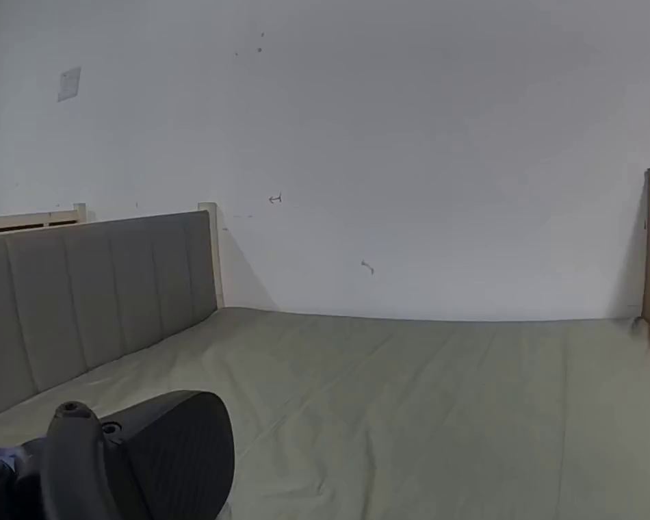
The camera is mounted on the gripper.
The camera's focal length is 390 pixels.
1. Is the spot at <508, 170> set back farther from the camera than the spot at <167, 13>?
no
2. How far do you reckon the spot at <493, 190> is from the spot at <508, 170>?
Around 7.9 cm, point to point.
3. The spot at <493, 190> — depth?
About 109.2 cm from the camera.
